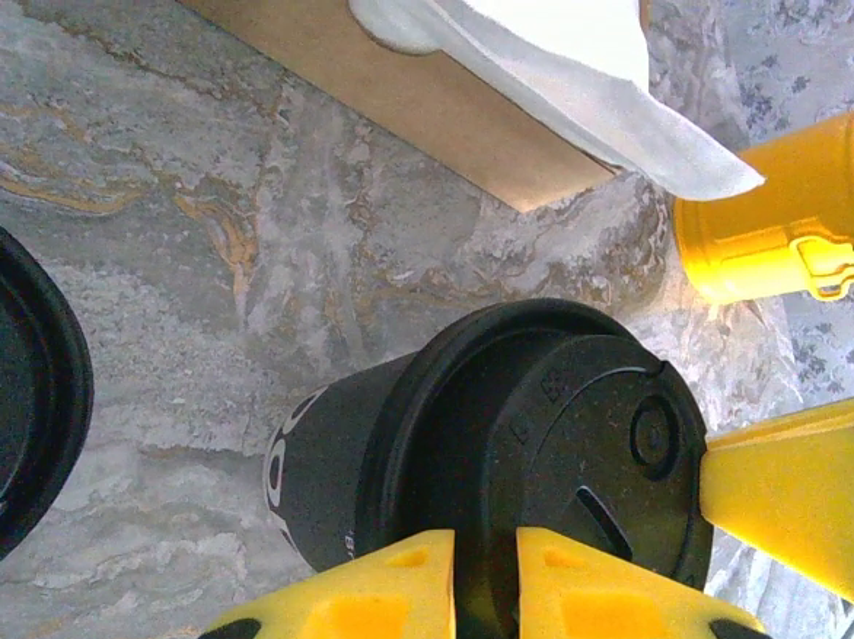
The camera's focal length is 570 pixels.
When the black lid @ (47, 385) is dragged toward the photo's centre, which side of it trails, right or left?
left
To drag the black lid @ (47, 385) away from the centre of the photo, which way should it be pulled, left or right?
left
